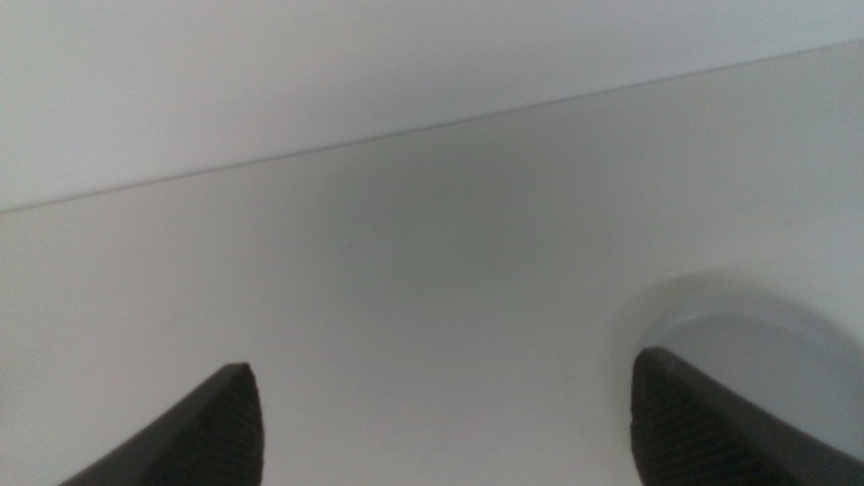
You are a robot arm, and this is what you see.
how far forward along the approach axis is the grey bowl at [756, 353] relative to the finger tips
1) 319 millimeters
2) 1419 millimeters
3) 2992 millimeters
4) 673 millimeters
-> 1) 319 millimeters
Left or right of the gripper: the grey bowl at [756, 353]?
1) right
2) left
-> 1) right
